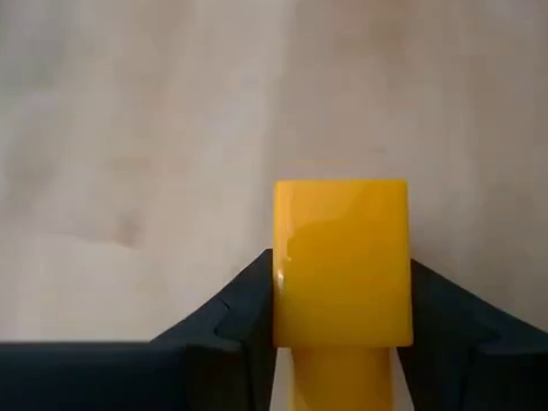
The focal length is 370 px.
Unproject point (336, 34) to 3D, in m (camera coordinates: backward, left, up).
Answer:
(-0.142, -0.024, 0.066)

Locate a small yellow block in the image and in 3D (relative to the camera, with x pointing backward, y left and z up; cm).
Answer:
(343,262), at (-7.9, -1.5, -1.2)

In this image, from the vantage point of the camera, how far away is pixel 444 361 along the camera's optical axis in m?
0.067

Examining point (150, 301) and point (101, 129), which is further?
point (101, 129)

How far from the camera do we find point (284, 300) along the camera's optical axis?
81 millimetres

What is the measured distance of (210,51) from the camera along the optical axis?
6.16 inches

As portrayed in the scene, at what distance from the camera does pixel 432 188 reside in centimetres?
12.1

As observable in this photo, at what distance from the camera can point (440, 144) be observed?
0.123m

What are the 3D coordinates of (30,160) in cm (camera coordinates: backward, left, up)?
(-17.1, 10.8, 2.0)

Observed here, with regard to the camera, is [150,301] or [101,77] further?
[101,77]

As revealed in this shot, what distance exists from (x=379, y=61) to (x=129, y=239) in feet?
0.385

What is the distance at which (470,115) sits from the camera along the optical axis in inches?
4.80

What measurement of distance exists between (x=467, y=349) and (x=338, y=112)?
0.097 meters

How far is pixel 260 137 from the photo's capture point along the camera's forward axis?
0.465 ft

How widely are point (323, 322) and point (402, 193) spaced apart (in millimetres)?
33

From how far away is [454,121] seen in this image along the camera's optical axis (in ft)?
0.403

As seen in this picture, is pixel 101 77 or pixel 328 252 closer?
pixel 328 252

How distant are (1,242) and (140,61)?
99 mm
